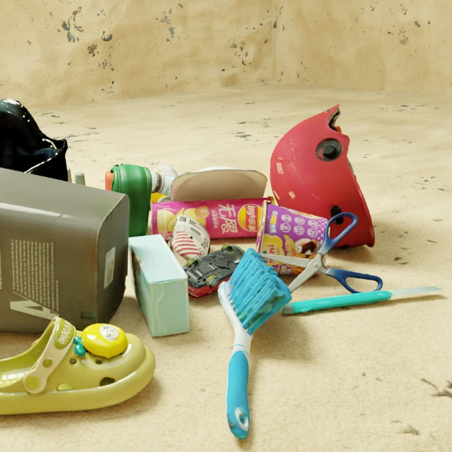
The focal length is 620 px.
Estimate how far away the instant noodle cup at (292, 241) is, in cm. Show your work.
Edge pixels: (258, 225), (322, 243)
Actual span parallel to the image plane ~ 9.6 cm
Apparent span = sqrt((322 - 258)**2 + (243 - 225)**2) = 66 px
Depth = focal length * actual span / apparent span = 620 * 9.6 / 66 = 90.2 cm
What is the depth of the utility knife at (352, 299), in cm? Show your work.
Edge pixels: (282, 310), (439, 287)
Actual span parallel to the image plane ~ 20.8 cm
Apparent span = sqrt((439 - 282)**2 + (310 - 287)**2) = 159 px
Depth = focal length * actual span / apparent span = 620 * 20.8 / 159 = 81.1 cm
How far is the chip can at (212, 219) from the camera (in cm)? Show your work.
Edge pixels: (150, 207), (272, 200)
Actual span parallel to the image plane ~ 21.0 cm
Apparent span = sqrt((272 - 150)**2 + (207 - 200)**2) = 122 px
Depth = focal length * actual span / apparent span = 620 * 21.0 / 122 = 106.7 cm
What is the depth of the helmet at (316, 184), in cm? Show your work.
Edge pixels: (332, 106), (371, 247)
Actual span parallel to the image plane ~ 23.9 cm
Apparent span = sqrt((371 - 332)**2 + (247 - 106)**2) = 146 px
Depth = focal length * actual span / apparent span = 620 * 23.9 / 146 = 101.5 cm
